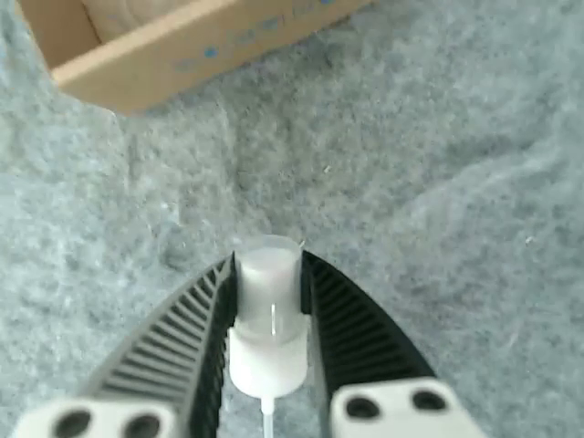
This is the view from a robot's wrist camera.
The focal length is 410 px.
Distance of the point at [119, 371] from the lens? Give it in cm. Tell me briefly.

About 8.3 cm.

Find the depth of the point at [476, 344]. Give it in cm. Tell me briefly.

16.9 cm from the camera.

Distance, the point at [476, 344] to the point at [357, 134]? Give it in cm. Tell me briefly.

9.9 cm or so.

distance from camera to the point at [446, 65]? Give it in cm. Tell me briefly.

About 15.8 cm.

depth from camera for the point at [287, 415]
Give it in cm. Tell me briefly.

The point at [287, 415] sits about 18.3 cm away.

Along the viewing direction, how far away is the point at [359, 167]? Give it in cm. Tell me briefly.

The camera is 16.5 cm from the point at [359, 167].

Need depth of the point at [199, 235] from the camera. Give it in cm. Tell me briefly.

Roughly 17.6 cm from the viewpoint.

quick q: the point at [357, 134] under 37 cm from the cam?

Yes

